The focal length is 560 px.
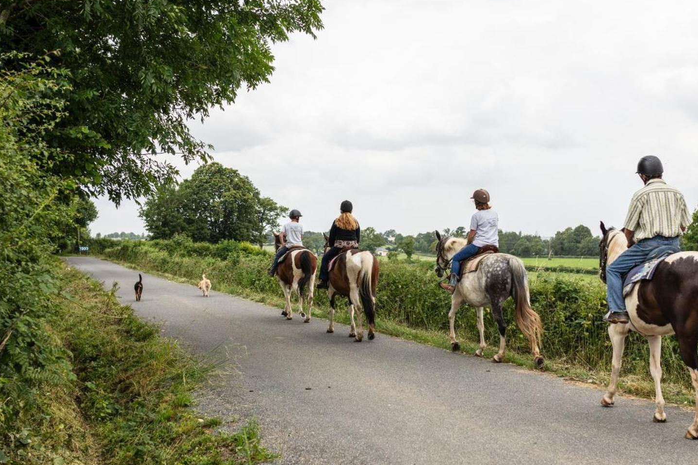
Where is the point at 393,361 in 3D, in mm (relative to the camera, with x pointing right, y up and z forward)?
(704, -2043, 8731)

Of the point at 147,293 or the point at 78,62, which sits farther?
the point at 147,293

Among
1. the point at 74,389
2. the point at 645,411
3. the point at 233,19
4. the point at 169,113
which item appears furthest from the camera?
the point at 169,113

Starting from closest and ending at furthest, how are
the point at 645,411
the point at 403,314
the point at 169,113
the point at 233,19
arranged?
the point at 645,411
the point at 233,19
the point at 169,113
the point at 403,314

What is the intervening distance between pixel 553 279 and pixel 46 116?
26.9 ft

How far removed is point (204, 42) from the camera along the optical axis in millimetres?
8743

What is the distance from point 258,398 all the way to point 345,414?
1.20 meters

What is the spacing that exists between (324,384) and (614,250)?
4016 mm

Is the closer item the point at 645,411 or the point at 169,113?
the point at 645,411

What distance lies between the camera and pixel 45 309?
461 cm

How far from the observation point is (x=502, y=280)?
8.96 m

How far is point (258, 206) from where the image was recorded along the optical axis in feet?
219

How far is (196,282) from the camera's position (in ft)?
84.6

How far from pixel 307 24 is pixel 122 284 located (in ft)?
51.7

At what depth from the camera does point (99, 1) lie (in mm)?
7014

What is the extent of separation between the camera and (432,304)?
12780 mm

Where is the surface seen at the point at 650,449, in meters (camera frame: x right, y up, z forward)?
(2.66, -1.91, 4.73)

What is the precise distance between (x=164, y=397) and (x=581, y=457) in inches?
180

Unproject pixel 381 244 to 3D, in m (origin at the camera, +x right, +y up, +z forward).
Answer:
(2.00, -0.74, 33.53)

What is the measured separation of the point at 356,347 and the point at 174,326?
4.43 m

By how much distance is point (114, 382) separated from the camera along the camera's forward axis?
24.3 ft

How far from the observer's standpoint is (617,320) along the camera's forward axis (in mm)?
5912

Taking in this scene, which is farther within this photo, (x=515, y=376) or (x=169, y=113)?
(x=169, y=113)
